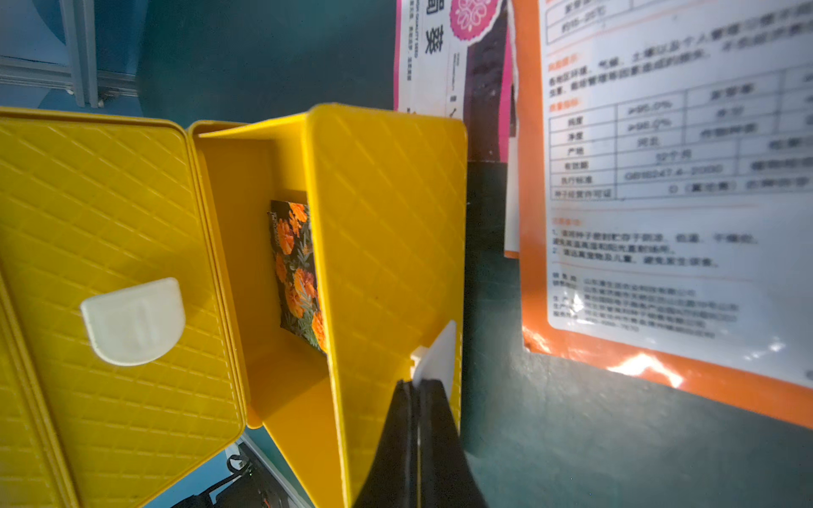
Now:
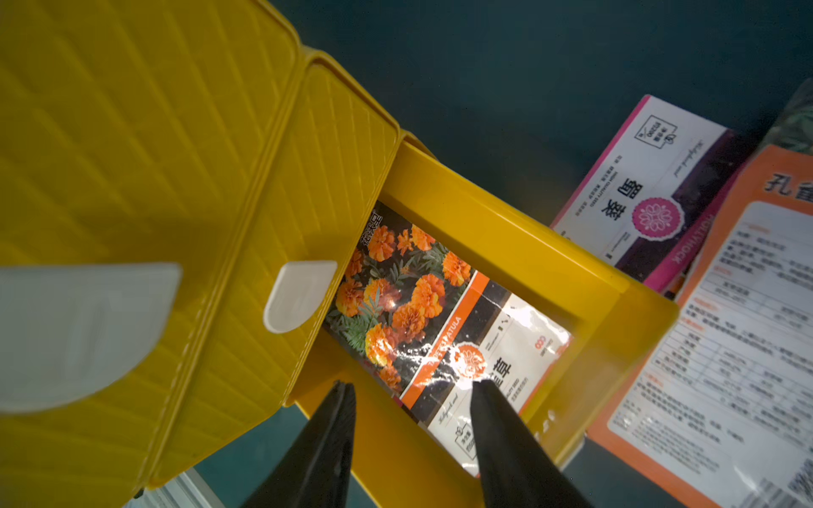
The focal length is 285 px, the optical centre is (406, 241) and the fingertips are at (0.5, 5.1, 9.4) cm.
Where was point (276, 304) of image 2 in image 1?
[103, 338]
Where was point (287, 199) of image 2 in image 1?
[50, 245]
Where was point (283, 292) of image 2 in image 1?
[103, 326]
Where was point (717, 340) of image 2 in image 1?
[605, 100]
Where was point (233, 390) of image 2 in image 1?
[140, 431]
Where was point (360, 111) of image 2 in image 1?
[85, 132]
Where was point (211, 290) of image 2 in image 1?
[7, 351]
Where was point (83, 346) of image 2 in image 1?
out of view
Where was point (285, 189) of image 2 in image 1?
[36, 238]
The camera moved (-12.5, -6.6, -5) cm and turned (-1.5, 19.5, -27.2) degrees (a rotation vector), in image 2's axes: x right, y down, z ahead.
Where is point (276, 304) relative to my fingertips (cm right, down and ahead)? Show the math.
Match in image 1: (103, 338)
Lens distortion: small
Corrected for the turn = (103, 338) rotated by (1.5, -19.5, 27.2) degrees = (-264, 107)
Parallax in x = -264 − 276 = -540 px
Pixels from centre = -264 − 406 = -670 px
Depth = (focal length × move right − pixels from centre × move ahead) ÷ parallax = (285 × (-12.5) − (-670) × (-5)) ÷ (-540) = (-3562.5 − 3350) ÷ (-540) = -6912.5 ÷ (-540) = 12.8 cm
Right of the camera ≈ -5.8 cm
Down from the camera ≈ 2.6 cm
Offset = (right, down, depth) − fingertips = (-5.8, 2.6, 12.8) − (0.5, 5.1, 9.4) = (-6.3, -2.5, 3.4) cm
Between the fingers? no
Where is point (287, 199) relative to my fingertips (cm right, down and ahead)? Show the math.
Match in image 1: (50, 245)
Lens distortion: small
Corrected for the turn = (50, 245) rotated by (1.5, -19.5, 27.2) degrees = (-322, -103)
Parallax in x = -322 − 287 = -609 px
Pixels from centre = -322 − 406 = -728 px
Depth = (focal length × move right − pixels from centre × move ahead) ÷ parallax = (285 × (-12.5) − (-728) × (-5)) ÷ (-609) = (-3562.5 − 3640) ÷ (-609) = -7202.5 ÷ (-609) = 11.8 cm
Right of the camera = (x − centre x) × depth ÷ focal length = (287 − 406) × 11.8 ÷ 285 = -4.9 cm
Down from the camera = (y − centre y) × depth ÷ focal length = (199 − 241) × 11.8 ÷ 285 = -1.7 cm
Offset = (right, down, depth) − fingertips = (-4.9, -1.7, 11.8) − (0.5, 5.1, 9.4) = (-5.4, -6.8, 2.4) cm
Between the fingers? no
